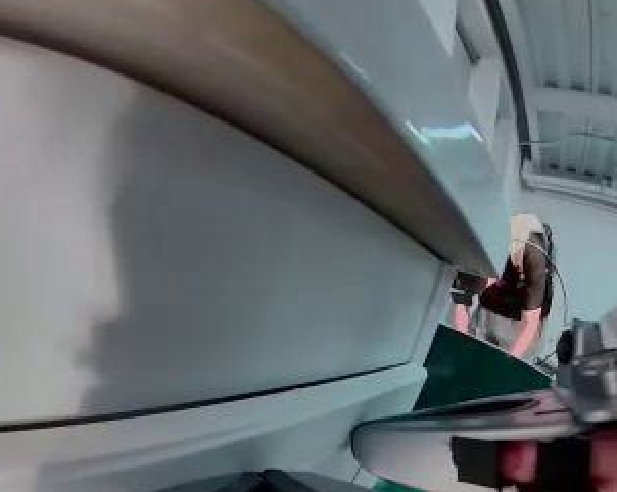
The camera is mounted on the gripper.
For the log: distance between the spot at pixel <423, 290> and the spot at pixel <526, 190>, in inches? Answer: Approx. 167.7 in
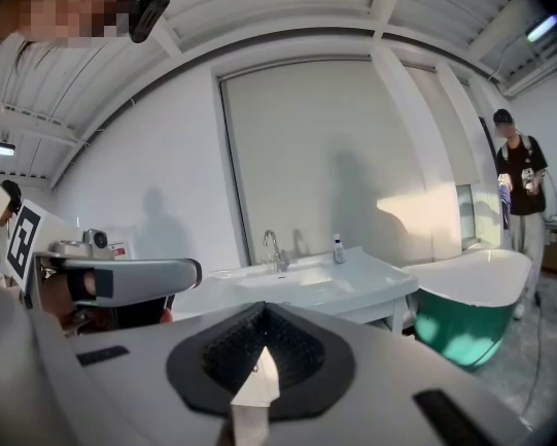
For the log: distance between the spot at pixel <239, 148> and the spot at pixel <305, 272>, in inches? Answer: Approx. 37.7 in
